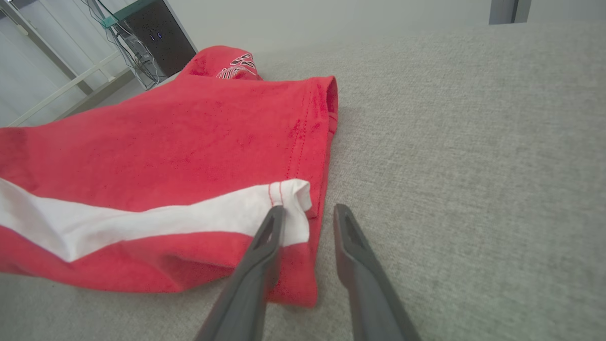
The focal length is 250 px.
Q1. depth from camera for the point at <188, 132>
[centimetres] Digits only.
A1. 16

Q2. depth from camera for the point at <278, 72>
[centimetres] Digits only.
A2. 29

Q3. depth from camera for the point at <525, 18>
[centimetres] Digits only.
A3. 42

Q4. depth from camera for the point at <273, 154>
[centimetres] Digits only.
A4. 14

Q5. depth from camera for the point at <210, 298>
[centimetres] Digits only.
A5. 11

